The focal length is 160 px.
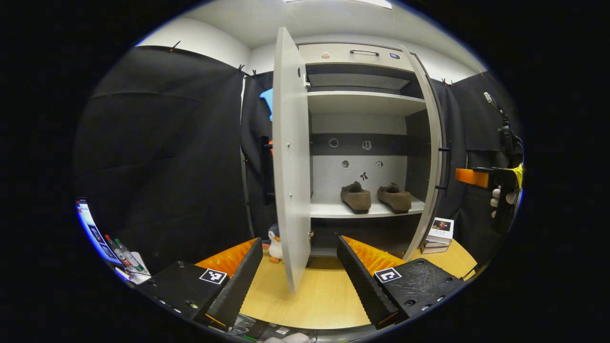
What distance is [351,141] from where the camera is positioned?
2.345ft

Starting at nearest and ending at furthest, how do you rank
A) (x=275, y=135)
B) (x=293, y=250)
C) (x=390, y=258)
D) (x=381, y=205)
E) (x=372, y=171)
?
(x=390, y=258) → (x=275, y=135) → (x=293, y=250) → (x=381, y=205) → (x=372, y=171)

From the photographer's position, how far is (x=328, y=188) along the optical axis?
0.77m

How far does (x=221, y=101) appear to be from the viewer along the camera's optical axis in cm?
87.4

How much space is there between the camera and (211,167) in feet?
2.93

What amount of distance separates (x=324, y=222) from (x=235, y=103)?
1.16 metres

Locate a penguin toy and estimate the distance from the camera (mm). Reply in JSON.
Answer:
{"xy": [275, 245], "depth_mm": 704}

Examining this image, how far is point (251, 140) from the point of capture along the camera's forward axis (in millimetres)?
1162

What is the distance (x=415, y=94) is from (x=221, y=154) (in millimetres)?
1238

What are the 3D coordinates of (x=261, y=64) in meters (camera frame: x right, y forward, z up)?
(-0.436, 1.121, 1.257)

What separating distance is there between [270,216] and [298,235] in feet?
3.29

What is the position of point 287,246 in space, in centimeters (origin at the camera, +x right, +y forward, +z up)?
(-3.3, 26.0, -15.9)

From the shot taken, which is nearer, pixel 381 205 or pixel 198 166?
pixel 381 205

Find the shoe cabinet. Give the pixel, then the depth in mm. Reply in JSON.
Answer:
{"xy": [361, 102], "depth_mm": 499}

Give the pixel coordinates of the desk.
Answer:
[324, 295]

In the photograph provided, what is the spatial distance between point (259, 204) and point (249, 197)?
0.356ft

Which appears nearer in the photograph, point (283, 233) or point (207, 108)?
point (283, 233)

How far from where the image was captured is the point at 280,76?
20.7 cm

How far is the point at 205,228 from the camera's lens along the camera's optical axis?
83.5 cm

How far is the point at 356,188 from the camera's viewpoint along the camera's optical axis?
596 millimetres
